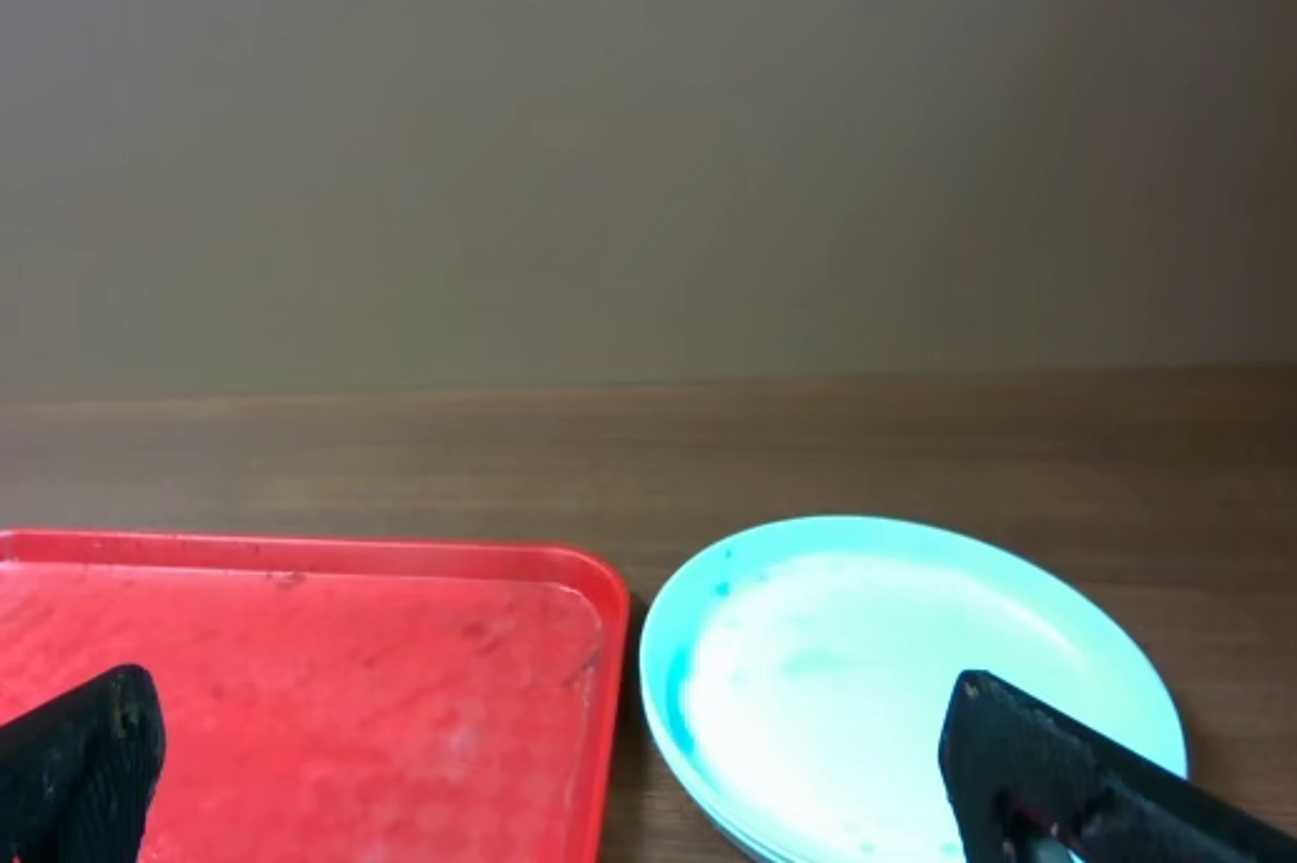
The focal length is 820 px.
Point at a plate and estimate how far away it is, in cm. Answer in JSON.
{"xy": [824, 620], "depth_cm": 34.6}
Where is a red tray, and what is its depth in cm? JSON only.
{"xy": [390, 673], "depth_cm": 34.8}
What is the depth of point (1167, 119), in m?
0.477
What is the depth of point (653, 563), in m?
0.406
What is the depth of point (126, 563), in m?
0.438
